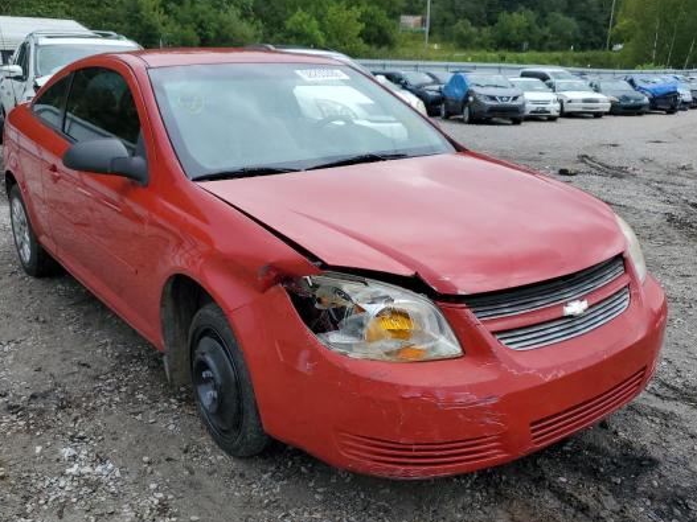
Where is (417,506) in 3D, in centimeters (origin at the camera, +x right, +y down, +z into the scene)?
(26, 94, 267)

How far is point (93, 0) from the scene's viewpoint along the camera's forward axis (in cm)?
3716

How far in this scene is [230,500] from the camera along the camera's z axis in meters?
2.71

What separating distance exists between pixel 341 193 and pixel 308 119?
846mm

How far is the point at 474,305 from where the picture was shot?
7.64 feet

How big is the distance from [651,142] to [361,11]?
2021 inches

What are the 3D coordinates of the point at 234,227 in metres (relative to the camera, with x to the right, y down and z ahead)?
(-0.43, -0.13, 2.63)

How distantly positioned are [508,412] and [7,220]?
20.8 ft

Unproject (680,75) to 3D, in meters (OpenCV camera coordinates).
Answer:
(19.47, -10.86, 40.51)

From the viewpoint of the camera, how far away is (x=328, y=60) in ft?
14.0

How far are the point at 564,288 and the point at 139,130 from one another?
208 centimetres

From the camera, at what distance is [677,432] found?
10.4 ft

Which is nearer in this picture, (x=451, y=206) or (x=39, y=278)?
(x=451, y=206)

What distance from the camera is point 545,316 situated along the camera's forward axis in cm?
242

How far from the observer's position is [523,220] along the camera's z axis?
2.73m

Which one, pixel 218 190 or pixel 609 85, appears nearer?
pixel 218 190

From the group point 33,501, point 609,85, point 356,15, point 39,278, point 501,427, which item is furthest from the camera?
point 356,15

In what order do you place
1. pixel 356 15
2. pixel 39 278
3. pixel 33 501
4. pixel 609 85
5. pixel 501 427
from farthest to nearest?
pixel 356 15 > pixel 609 85 > pixel 39 278 > pixel 33 501 > pixel 501 427

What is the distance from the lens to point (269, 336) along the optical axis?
96.3 inches

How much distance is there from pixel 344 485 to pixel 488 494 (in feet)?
1.86

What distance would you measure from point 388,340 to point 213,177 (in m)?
1.19

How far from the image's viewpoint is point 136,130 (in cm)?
335

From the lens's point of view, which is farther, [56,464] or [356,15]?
[356,15]
